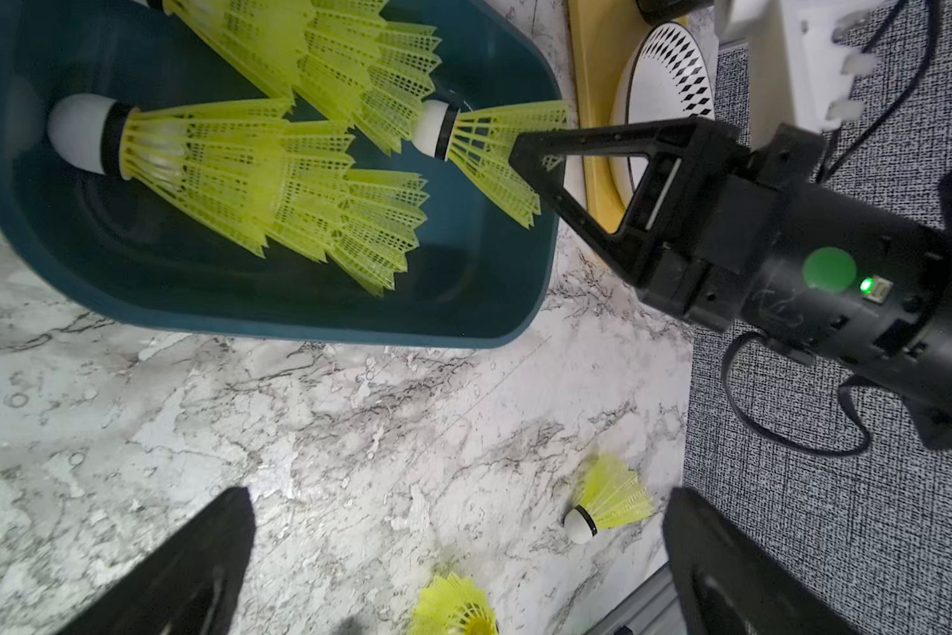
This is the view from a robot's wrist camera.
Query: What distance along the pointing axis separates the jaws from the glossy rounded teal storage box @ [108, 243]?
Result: Looking down the gripper's axis, the fingertips are behind the glossy rounded teal storage box @ [108, 243] by 9.5 cm.
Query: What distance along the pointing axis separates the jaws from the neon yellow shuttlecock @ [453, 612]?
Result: Looking down the gripper's axis, the fingertips are behind the neon yellow shuttlecock @ [453, 612] by 10.4 cm.
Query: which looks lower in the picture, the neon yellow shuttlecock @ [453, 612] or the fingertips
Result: The neon yellow shuttlecock @ [453, 612] is lower in the picture.
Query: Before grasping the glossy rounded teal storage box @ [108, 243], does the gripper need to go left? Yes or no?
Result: Yes
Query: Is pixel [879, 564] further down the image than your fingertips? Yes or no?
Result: Yes.
